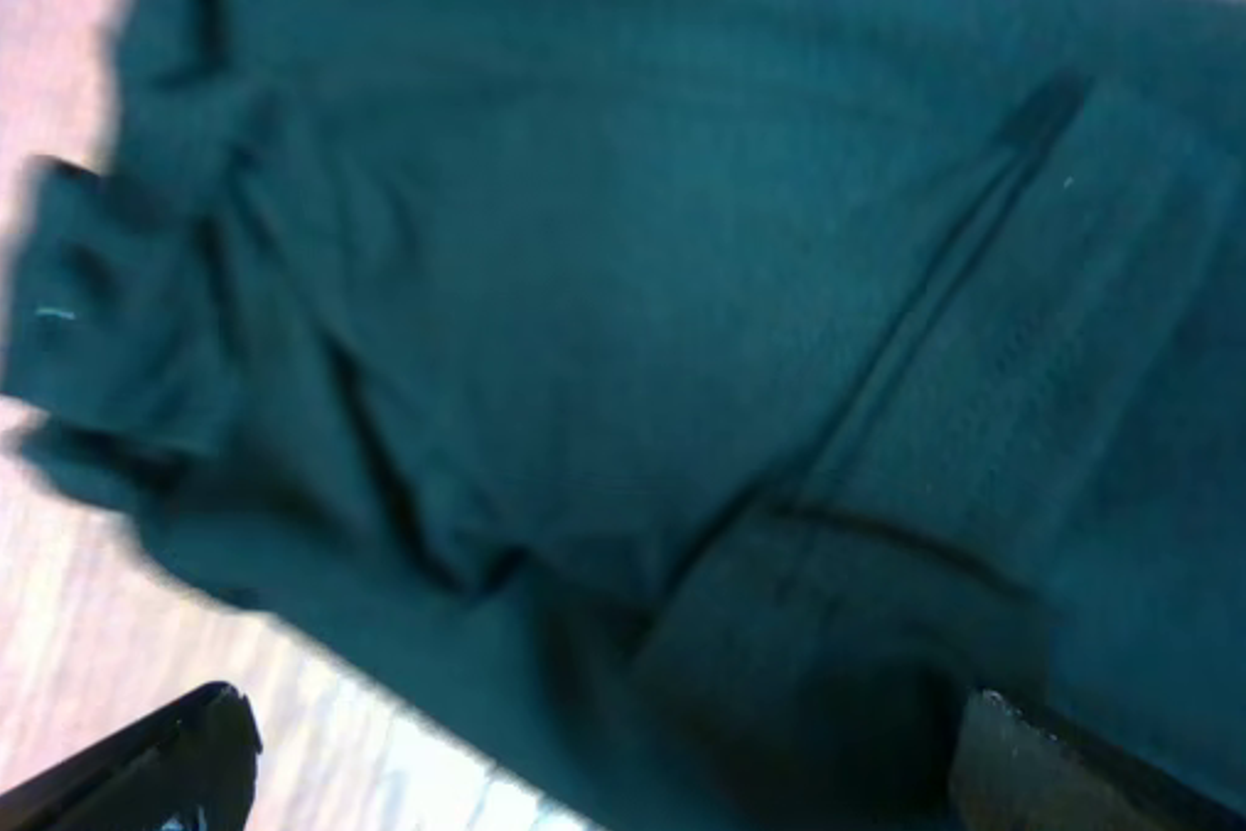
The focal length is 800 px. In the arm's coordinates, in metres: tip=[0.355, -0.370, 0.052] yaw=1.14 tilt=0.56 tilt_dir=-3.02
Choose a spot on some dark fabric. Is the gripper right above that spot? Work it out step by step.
Dark fabric: at (740, 365)
Going straight down, the gripper lands at: (698, 639)
Offset right in the image: about 0.007 m
Offset up in the image: about 0.052 m
Image right, in the arm's axes = (cos(yaw), sin(yaw)) = (cos(1.14), sin(1.14)) = (0.418, 0.909)
Image up, in the arm's axes = (-sin(yaw), cos(yaw)) = (-0.909, 0.418)
Move = offset right * image right + offset up * image up = 0.007 * (0.418, 0.909) + 0.052 * (-0.909, 0.418) = (-0.044, 0.028) m
New position = tip + move = (0.355, -0.370) + (-0.044, 0.028) = (0.311, -0.342) m
Distance to move = sqrt((-0.044)^2 + 0.028^2) = 0.052 m
Lined up (within 0.02 m)? 0.052 >= 0.02, so no
